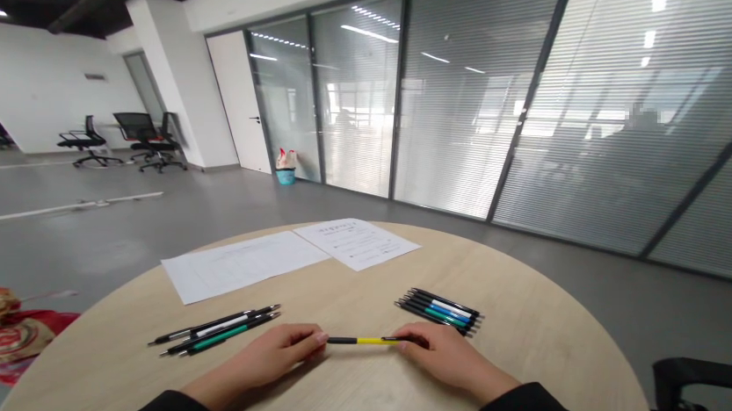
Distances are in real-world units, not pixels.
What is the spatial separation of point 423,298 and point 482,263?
0.728 ft

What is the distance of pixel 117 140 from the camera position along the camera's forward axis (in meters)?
5.176

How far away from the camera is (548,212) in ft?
9.336

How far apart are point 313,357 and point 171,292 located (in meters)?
0.330

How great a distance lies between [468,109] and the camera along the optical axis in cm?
685.8

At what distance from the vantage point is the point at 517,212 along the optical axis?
2752 millimetres

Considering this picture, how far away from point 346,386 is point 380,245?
0.437 meters

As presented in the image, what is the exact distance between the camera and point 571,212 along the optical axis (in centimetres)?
293.3

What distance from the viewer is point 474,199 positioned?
19.140 feet

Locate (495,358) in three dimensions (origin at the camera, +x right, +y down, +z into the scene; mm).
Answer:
(185, 290, 354)

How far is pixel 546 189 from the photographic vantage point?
137.60 inches

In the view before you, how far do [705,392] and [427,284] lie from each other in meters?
0.620

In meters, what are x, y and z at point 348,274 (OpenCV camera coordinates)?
(-0.034, 0.196, 0.578)

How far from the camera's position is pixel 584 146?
5.154 metres

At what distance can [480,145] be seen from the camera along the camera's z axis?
676.4cm

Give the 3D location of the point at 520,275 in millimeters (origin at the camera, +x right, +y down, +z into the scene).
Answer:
(341, 203, 578)
